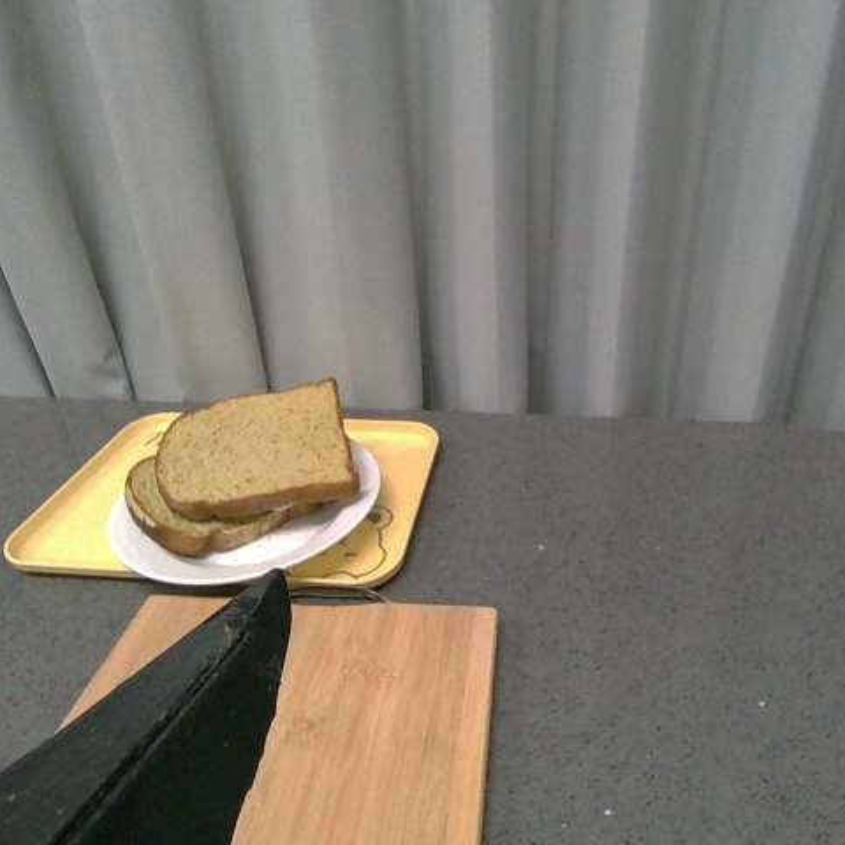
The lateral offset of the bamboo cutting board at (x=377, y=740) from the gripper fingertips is 7.8 centimeters left.
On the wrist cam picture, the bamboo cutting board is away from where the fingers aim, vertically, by 26.6 centimeters down.
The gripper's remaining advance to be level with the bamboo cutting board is 16.8 centimeters.
